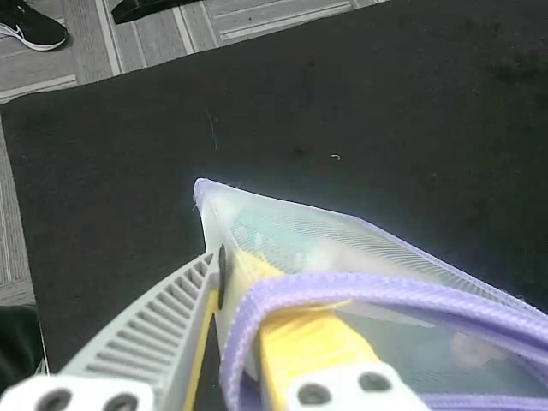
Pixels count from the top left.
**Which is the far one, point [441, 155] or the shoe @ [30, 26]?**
shoe @ [30, 26]

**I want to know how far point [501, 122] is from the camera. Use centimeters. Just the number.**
33.8

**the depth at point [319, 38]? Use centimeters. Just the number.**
37.2

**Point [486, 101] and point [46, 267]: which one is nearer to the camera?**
point [46, 267]

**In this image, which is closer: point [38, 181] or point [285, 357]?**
point [285, 357]

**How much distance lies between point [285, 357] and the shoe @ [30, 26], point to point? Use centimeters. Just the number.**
135.6

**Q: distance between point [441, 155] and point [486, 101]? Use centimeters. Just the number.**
7.2

